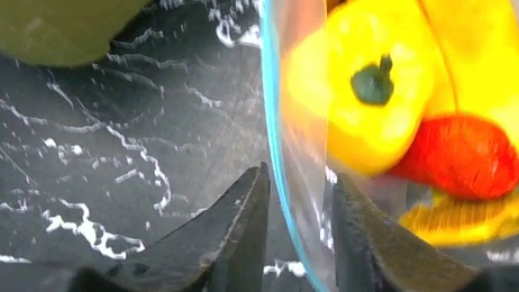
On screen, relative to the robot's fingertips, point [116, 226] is lower.
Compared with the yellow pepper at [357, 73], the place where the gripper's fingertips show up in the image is lower.
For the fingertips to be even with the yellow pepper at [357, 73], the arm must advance 73 mm.
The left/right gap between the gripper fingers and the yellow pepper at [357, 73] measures 25 mm to the right.
